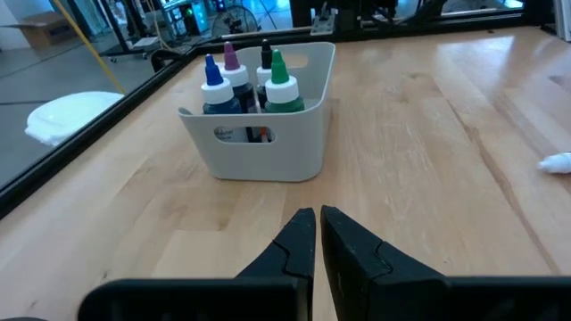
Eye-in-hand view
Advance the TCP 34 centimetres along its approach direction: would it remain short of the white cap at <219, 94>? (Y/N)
N
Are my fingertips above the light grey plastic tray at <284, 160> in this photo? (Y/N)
N.
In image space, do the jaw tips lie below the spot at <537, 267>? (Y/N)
N.
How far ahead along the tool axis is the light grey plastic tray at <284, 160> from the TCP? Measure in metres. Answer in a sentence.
The gripper's remaining advance to be level with the light grey plastic tray at <284, 160> is 0.156 metres.
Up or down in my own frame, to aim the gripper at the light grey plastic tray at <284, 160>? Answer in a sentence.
To aim directly at the light grey plastic tray at <284, 160>, the end effector must shift, in its own frame, down.
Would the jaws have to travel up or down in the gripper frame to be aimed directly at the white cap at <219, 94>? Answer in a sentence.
To aim directly at the white cap at <219, 94>, the end effector must shift, in its own frame, up.
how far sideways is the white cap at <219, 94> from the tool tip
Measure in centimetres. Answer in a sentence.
With respect to the gripper tips, the lateral displacement of the white cap at <219, 94> is 7.1 centimetres to the left.
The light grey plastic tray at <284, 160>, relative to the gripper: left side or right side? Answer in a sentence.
The side of the gripper that the light grey plastic tray at <284, 160> is on is the left.
